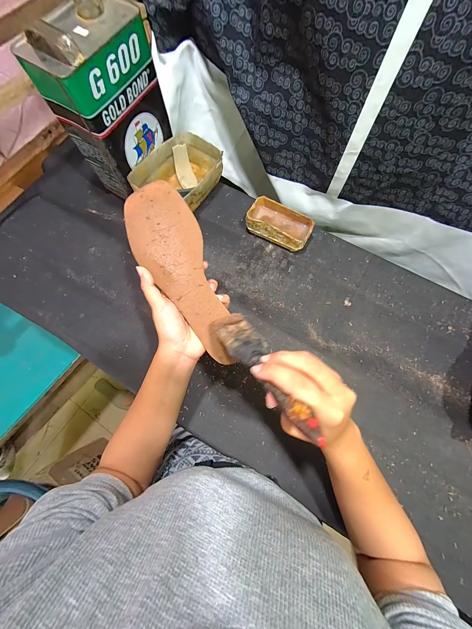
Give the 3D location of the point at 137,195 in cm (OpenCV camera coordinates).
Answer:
(-12.2, -14.8, 30.3)

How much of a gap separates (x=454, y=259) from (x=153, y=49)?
85.2 centimetres

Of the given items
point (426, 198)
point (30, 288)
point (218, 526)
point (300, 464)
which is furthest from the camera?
point (426, 198)

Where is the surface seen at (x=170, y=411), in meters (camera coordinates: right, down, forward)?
(-0.086, 0.129, 0.322)

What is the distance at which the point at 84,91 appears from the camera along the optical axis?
0.34 meters

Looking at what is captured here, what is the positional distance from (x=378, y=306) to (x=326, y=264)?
0.416ft

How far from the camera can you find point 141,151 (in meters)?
0.47

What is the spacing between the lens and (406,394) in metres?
0.42

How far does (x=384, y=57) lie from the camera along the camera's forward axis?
1.202 feet

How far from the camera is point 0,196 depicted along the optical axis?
54.0cm

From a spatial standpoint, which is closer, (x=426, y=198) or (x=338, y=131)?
(x=338, y=131)

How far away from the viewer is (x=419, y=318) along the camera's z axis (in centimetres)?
45.9

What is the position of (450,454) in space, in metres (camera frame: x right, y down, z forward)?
(0.336, 0.220, 0.382)

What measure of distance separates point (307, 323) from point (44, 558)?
1.438ft

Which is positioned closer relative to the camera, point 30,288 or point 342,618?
point 342,618

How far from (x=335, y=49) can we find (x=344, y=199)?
279 mm

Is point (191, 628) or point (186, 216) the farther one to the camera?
point (186, 216)

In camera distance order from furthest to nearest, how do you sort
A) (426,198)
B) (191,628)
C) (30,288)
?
(426,198) > (30,288) > (191,628)

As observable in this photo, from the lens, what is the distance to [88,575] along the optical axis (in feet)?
0.53

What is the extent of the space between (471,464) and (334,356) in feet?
0.83

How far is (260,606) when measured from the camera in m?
0.17

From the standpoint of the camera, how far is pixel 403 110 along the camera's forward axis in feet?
1.34

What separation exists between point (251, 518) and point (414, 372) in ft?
1.33
